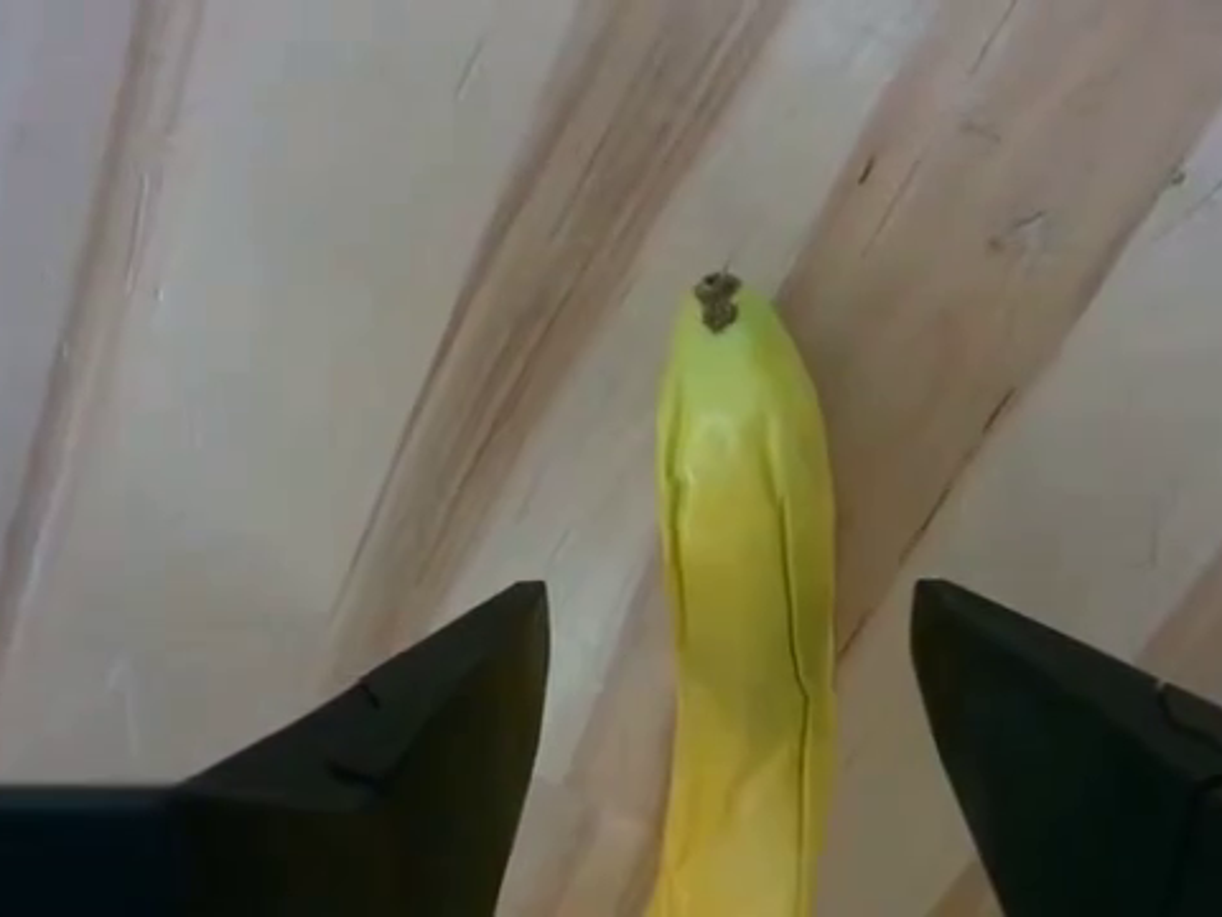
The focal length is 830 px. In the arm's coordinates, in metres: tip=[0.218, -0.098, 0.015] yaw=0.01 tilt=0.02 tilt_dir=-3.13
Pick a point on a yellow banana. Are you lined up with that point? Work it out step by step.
Yellow banana: at (744, 612)
Where the gripper would land: (737, 610)
Gap right in the image ≈ 0.001 m
Gap up in the image ≈ 0.000 m
Image right, in the arm's axes = (cos(yaw), sin(yaw)) = (cos(0.01), sin(0.01)) = (1.000, 0.010)
Image up, in the arm's axes = (-sin(yaw), cos(yaw)) = (-0.010, 1.000)
Move = gap right × image right + gap up × image up = 0.001 × (1.000, 0.010) + 0.000 × (-0.010, 1.000) = (0.001, 0.000) m
Goal = tip + move = (0.218, -0.098) + (0.001, 0.000) = (0.219, -0.098) m
Distance to move = √(0.001² + 0.000²) = 0.001 m
Lined up (within 0.02 m)? 0.001 < 0.02, so yes
